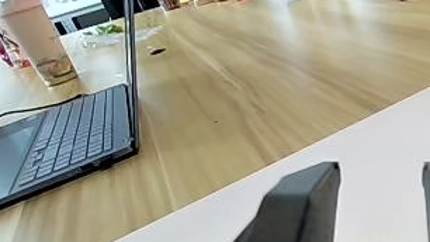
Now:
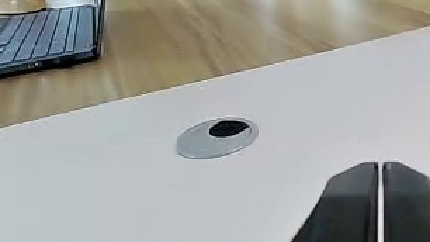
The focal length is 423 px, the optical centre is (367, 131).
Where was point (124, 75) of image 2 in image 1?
[166, 169]
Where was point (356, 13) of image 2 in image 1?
[392, 48]
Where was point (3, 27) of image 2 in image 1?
[40, 125]
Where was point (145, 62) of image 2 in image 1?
[186, 148]
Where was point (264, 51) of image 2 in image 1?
[308, 115]
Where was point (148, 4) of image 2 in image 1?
[179, 72]
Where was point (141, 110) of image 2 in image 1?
[190, 223]
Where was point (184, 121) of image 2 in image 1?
hidden
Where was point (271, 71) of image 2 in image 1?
[323, 147]
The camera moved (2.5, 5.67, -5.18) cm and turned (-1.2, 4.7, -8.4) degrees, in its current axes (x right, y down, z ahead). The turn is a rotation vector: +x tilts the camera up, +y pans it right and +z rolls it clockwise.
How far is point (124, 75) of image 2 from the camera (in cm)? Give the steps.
In image 1: (166, 169)
Lens distortion: small
With the camera's turn undone = (166, 169) rotated by (1.2, -4.7, 8.4) degrees = (119, 128)
Parallax in y = 128 - 75 = 53 px
Pixels from centre = 128 - 131 = -3 px
Depth = (focal length * move down - pixels from centre * move ahead) / parallax = (423 * 5.67 - (-3) * (-5.18)) / 53 = (2398.41 - 15.54) / 53 = 2382.87 / 53 = 45.0 cm
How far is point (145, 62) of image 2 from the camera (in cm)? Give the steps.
In image 1: (186, 148)
Lens distortion: small
With the camera's turn undone = (186, 148) rotated by (1.2, -4.7, 8.4) degrees = (144, 109)
Parallax in y = 109 - 62 = 47 px
Pixels from centre = 109 - 131 = -22 px
Depth = (focal length * move down - pixels from centre * move ahead) / parallax = (423 * 5.67 - (-22) * (-5.18)) / 47 = (2398.41 - 113.96) / 47 = 2284.45 / 47 = 48.6 cm
